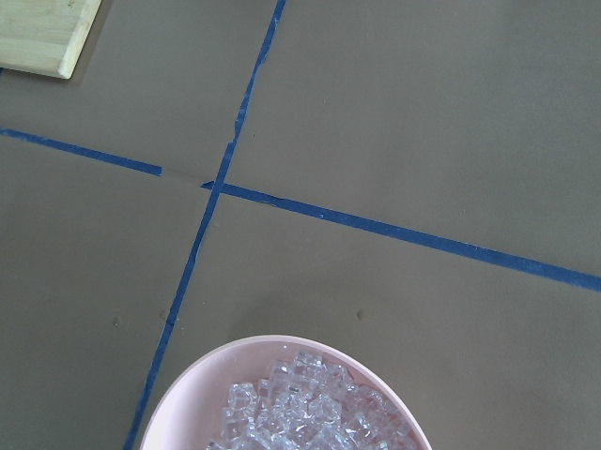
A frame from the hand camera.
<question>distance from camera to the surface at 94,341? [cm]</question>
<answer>About 44.3 cm</answer>
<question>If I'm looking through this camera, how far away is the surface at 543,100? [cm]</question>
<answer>About 33.8 cm</answer>
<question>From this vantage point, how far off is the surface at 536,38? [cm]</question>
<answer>About 34.9 cm</answer>
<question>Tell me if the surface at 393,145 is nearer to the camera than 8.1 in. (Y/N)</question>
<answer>N</answer>
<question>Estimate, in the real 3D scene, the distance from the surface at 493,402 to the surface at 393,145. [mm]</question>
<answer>About 213 mm</answer>
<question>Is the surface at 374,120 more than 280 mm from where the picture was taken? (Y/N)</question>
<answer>Y</answer>
